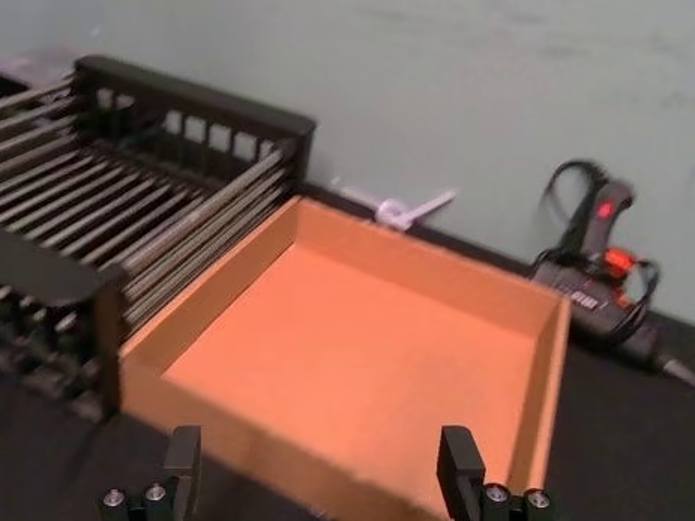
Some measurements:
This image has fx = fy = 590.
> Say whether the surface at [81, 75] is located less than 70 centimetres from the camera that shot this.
yes
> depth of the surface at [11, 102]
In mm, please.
410 millimetres
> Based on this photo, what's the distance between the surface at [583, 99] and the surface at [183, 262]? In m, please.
0.29 metres
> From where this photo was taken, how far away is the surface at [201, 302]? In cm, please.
34 centimetres
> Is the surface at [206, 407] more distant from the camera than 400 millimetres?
no
